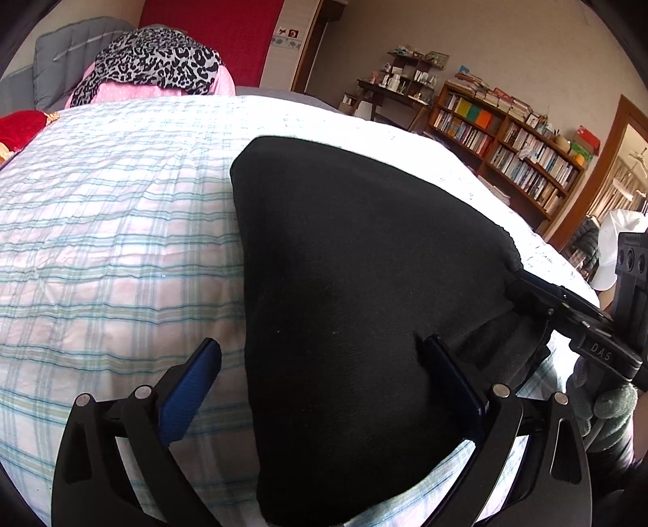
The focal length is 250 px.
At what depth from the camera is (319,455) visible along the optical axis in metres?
0.065

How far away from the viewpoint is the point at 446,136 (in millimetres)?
2050

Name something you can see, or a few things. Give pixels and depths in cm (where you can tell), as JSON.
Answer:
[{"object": "checked bedsheet", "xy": [101, 243]}, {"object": "bookshelf", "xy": [506, 145], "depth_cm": 150.3}]

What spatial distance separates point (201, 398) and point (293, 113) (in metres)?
0.613

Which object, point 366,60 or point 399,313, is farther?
point 366,60

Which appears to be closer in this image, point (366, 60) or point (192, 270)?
point (192, 270)

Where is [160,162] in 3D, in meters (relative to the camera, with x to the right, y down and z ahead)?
(-0.204, -0.133, 0.251)

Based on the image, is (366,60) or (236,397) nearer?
(236,397)

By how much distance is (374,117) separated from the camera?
308.0 cm

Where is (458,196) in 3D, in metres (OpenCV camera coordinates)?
(0.298, -0.151, 0.463)

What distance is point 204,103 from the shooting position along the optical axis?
43.9cm

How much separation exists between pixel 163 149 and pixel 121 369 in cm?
31.8

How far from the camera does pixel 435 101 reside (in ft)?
6.809

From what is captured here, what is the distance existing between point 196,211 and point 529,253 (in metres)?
0.577

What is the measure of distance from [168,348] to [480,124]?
8.637ft

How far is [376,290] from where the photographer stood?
10.6cm

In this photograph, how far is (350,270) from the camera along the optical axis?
108mm

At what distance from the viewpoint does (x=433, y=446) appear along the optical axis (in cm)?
6.9
